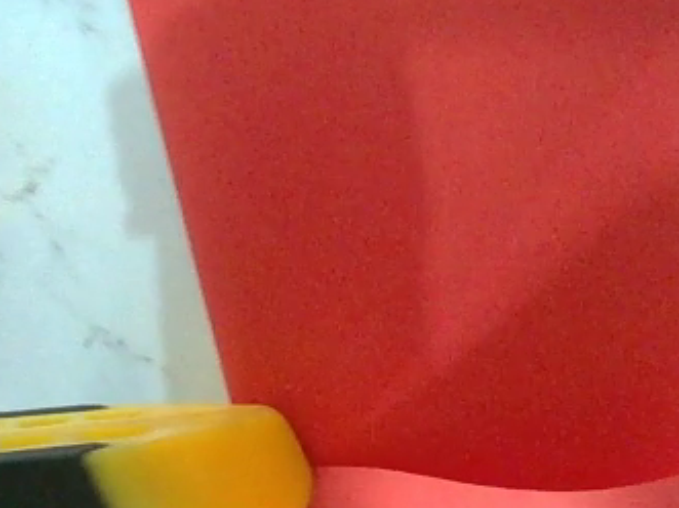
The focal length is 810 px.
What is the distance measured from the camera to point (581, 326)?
100 mm

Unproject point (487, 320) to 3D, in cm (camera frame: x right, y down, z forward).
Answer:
(2.0, 0.9, 10.9)

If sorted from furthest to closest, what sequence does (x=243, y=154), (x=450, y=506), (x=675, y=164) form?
(x=243, y=154) > (x=450, y=506) > (x=675, y=164)

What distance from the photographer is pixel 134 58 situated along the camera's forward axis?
0.15m

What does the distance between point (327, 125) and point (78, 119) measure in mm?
69

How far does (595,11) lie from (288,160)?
0.05 m

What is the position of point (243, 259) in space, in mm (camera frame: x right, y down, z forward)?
(-17, 1, 138)

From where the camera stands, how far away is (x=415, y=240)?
11.5 cm

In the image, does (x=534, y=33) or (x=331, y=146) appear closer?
(x=534, y=33)

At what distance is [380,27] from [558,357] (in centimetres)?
5.2

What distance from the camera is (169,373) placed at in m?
0.15

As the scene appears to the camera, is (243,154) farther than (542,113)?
Yes

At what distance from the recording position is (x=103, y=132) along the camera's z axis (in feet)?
0.53

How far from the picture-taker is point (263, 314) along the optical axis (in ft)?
0.45

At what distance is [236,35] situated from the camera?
0.443ft

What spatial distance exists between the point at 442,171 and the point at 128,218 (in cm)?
7.4

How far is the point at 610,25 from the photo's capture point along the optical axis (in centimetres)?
9.6

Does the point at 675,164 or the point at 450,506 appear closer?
the point at 675,164

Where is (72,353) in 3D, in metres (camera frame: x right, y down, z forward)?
(-0.060, 0.022, 0.178)

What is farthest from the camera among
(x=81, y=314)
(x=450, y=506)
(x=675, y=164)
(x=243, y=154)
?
(x=81, y=314)

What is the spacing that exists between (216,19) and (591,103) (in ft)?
0.23

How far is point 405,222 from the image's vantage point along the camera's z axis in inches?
4.58
